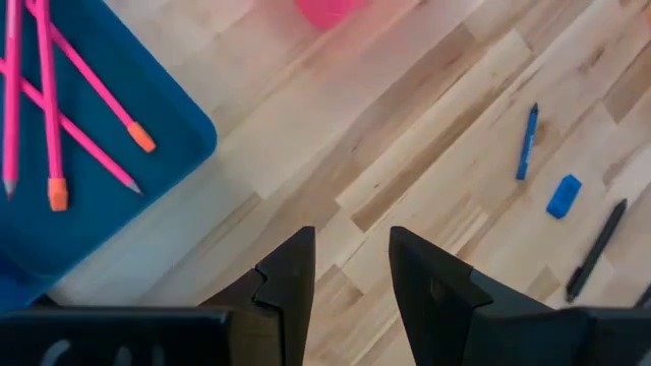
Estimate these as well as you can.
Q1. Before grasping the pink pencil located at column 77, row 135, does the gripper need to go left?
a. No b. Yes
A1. b.

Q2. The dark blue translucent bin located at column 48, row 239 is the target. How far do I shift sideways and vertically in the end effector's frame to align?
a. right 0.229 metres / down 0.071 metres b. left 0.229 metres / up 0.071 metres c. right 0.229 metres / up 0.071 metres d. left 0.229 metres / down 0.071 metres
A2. d.

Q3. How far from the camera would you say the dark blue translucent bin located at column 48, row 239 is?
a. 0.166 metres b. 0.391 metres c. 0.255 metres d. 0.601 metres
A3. c.

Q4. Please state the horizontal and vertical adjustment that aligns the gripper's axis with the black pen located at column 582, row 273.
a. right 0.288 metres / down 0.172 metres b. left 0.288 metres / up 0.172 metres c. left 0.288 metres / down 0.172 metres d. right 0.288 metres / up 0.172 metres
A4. a.

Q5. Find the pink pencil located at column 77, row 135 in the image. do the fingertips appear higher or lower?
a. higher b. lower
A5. b.

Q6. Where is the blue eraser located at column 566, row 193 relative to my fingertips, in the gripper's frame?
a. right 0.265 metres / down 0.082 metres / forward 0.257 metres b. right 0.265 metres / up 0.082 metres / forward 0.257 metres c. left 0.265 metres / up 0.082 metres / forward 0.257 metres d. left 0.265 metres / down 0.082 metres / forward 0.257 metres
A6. a.

